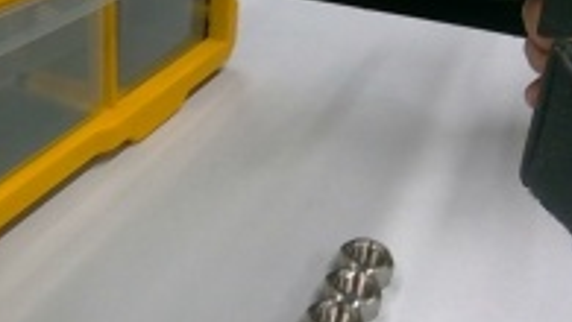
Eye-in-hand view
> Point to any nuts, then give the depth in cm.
(350, 297), 27.0 cm
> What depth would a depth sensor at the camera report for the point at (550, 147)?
9.2 cm.
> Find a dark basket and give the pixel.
Not in the image.
